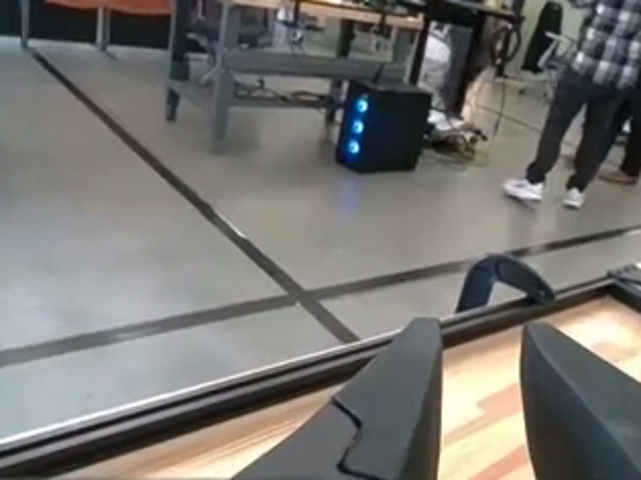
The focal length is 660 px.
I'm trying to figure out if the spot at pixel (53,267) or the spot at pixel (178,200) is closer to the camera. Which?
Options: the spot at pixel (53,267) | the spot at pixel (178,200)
the spot at pixel (53,267)
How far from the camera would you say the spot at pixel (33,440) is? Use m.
0.4 m.
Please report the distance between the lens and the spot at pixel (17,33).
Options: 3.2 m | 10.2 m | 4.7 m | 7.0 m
4.7 m
